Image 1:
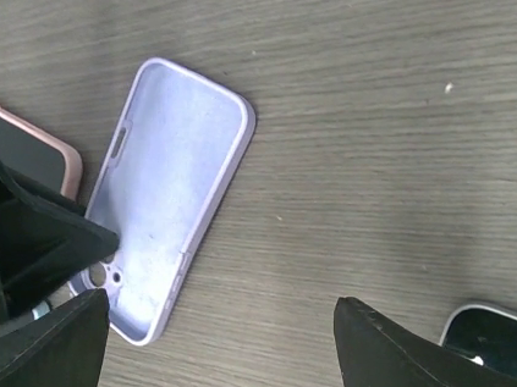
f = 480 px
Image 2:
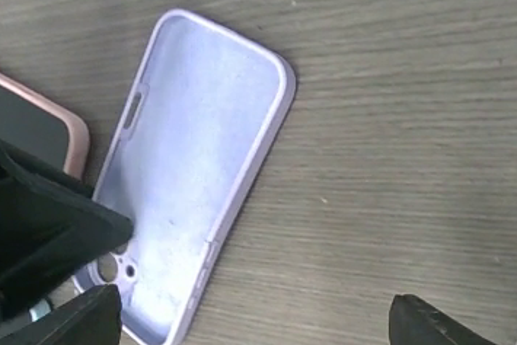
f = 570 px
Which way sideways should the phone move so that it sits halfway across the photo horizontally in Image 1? right
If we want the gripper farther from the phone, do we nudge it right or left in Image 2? right
